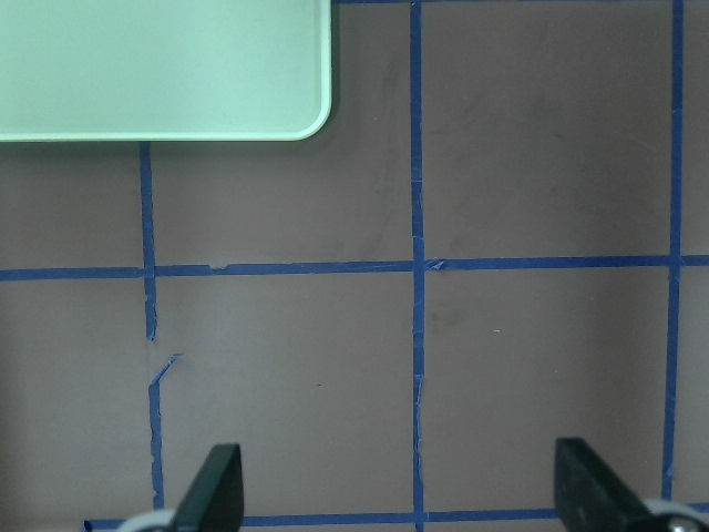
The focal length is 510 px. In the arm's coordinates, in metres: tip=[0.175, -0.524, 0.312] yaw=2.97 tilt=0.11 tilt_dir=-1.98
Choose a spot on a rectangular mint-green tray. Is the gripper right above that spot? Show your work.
Rectangular mint-green tray: at (154, 68)
Where the gripper would land: (365, 332)
Error right in the image ≈ -0.177 m
Error up in the image ≈ 0.237 m
Image right, in the arm's axes = (cos(yaw), sin(yaw)) = (cos(2.97), sin(2.97)) = (-0.985, 0.171)
Image up, in the arm's axes = (-sin(yaw), cos(yaw)) = (-0.171, -0.985)
Move = error right × image right + error up × image up = -0.177 × (-0.985, 0.171) + 0.237 × (-0.171, -0.985) = (0.134, -0.264) m
Goal = tip + move = (0.175, -0.524) + (0.134, -0.264) = (0.309, -0.788) m
Length of the move = √(0.134² + (-0.264)²) = 0.296 m
Lined up (within 0.02 m)? 0.296 ≥ 0.02, so no
